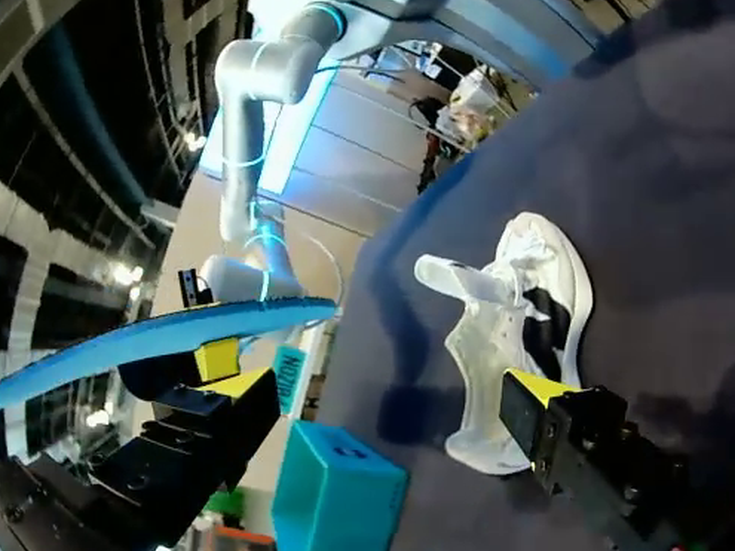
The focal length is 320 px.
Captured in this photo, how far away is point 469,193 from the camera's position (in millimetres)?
574

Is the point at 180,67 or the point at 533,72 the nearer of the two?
the point at 533,72

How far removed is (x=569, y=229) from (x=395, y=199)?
2451 millimetres

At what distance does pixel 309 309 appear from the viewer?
0.172 m

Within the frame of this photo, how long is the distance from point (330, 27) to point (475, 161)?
0.443 meters

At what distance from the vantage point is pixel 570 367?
0.244m

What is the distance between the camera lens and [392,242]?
0.902m

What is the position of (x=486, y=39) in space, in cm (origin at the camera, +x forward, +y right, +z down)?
(59.0, 29.3, -60.0)

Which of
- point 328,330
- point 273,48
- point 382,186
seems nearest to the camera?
point 273,48

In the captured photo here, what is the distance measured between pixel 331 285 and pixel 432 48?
2.210 metres

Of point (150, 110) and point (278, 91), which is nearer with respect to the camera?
point (278, 91)

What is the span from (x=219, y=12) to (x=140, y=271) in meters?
5.718

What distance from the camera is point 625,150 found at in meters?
0.247

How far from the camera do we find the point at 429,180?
2.763m

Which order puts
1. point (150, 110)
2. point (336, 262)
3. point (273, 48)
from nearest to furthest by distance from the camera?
point (273, 48) < point (336, 262) < point (150, 110)

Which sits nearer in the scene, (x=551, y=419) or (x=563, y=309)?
(x=551, y=419)

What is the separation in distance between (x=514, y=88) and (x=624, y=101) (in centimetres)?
215.2

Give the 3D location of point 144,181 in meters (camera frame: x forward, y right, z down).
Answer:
(4.782, -4.377, -1.710)

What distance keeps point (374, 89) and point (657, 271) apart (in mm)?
3253

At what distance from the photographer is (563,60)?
0.537 meters

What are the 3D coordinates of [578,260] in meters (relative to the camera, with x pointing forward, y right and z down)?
(0.276, 0.221, -0.013)

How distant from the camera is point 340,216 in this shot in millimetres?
2433

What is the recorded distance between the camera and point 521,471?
10.30 inches
